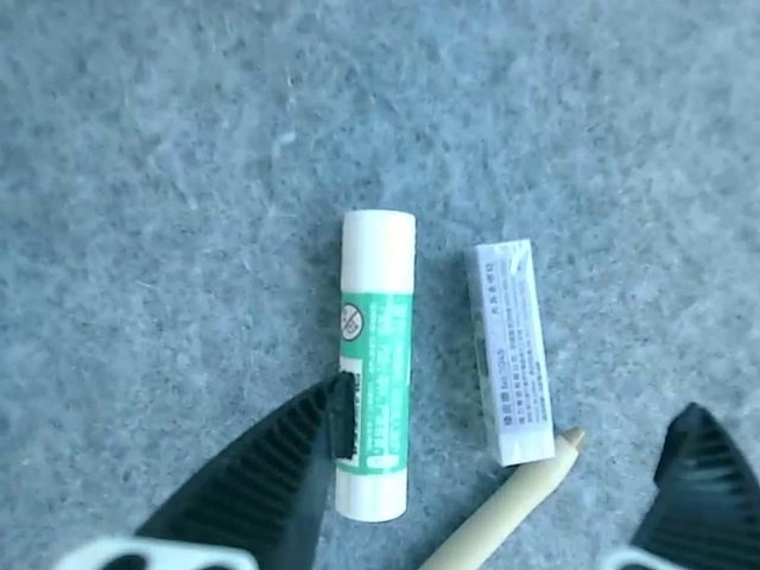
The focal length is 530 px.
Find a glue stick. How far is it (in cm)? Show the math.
Position in the image: (377, 393)
Edges: (370, 522), (379, 211)
Apparent size = sqrt((379 - 370)^2 + (522 - 211)^2) = 311 px
Real size: about 8.1 cm
Depth = focal length * real size / apparent size = 530 * 8.1 / 311 = 13.8 cm
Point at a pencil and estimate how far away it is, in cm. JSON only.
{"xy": [511, 505], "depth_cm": 15.1}
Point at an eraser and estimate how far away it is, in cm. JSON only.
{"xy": [513, 349], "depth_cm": 14.3}
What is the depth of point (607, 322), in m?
0.160
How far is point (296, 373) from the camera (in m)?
0.156
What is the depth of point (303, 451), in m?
0.101
